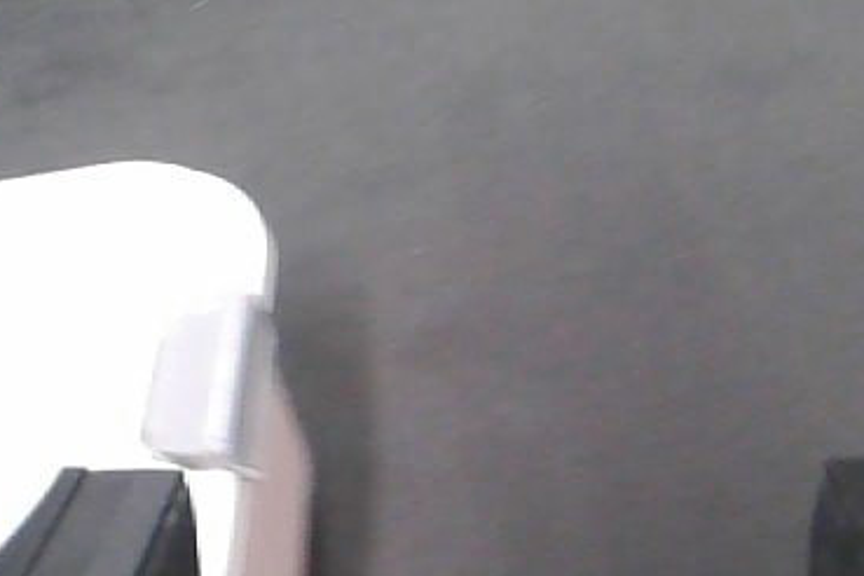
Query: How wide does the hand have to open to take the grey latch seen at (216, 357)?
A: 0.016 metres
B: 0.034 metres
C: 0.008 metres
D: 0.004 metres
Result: B
